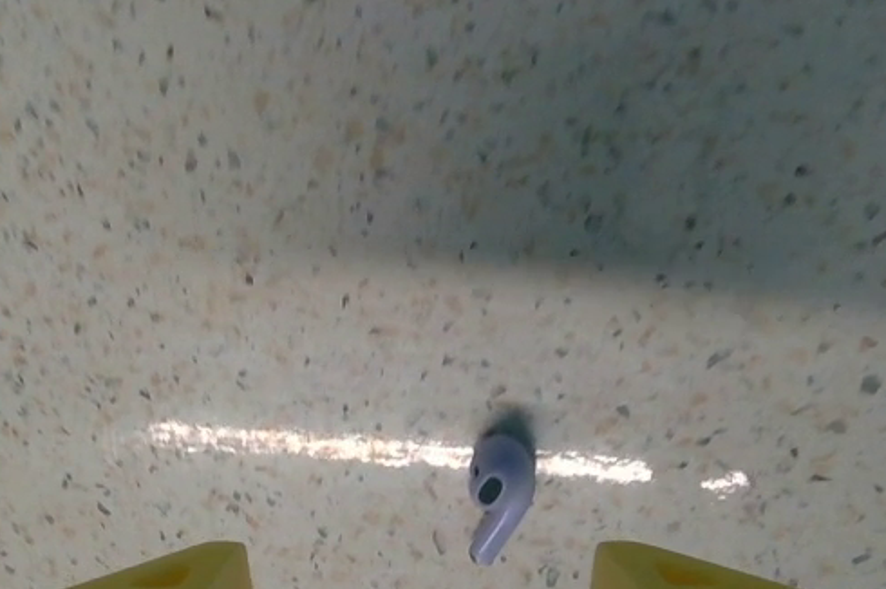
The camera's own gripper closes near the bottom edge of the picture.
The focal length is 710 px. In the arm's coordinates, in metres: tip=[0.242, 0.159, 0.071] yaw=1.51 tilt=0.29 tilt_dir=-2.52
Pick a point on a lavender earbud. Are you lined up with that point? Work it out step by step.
Lavender earbud: at (498, 494)
Going straight down, the gripper lands at: (471, 409)
Offset right in the image ≈ 0.007 m
Offset up in the image ≈ -0.012 m
Image right, in the arm's axes = (cos(yaw), sin(yaw)) = (cos(1.51), sin(1.51)) = (0.061, 0.998)
Image up, in the arm's axes = (-sin(yaw), cos(yaw)) = (-0.998, 0.061)
Move = offset right × image right + offset up × image up = 0.007 × (0.061, 0.998) + (-0.012) × (-0.998, 0.061) = (0.012, 0.006) m
Target = tip + move = (0.242, 0.159) + (0.012, 0.006) = (0.254, 0.165) m
Length of the move = √(0.012² + 0.006²) = 0.013 m
Lined up (within 0.02 m)? 0.013 < 0.02, so yes
